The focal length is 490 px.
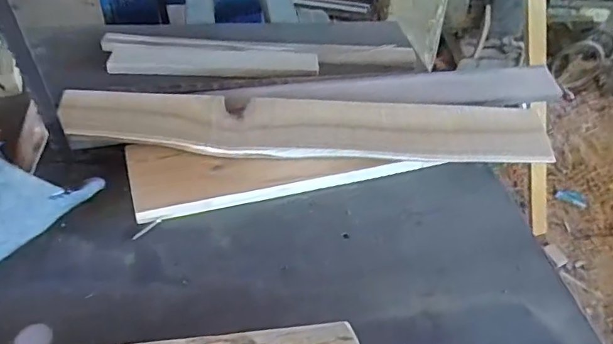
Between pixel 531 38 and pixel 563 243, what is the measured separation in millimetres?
677

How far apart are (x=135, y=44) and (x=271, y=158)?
0.325 m

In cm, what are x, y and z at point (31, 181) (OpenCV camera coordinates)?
(-21.4, 0.8, 37.8)

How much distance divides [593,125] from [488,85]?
1.497 m

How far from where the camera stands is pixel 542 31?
1.190 metres

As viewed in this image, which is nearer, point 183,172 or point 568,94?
point 183,172

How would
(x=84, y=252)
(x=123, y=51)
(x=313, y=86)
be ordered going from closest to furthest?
(x=84, y=252)
(x=313, y=86)
(x=123, y=51)

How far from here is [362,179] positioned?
50.1 cm

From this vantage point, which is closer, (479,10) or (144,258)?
(144,258)

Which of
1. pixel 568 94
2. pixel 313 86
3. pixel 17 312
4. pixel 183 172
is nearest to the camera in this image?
pixel 17 312

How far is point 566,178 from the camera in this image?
170.6cm

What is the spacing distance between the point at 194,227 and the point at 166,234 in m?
0.026

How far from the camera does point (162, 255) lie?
0.424 metres

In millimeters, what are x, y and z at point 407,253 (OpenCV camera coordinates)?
(94, 76, 450)

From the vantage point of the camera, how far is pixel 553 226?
1562 millimetres

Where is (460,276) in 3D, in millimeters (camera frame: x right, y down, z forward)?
(136, 93, 430)

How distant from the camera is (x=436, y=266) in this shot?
1.441 ft

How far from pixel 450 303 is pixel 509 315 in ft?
0.161

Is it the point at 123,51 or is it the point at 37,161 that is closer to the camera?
the point at 37,161

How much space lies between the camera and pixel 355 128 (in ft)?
1.696

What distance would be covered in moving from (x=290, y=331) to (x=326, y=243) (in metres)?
0.110

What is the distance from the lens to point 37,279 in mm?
403

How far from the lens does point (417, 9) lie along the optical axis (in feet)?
4.188
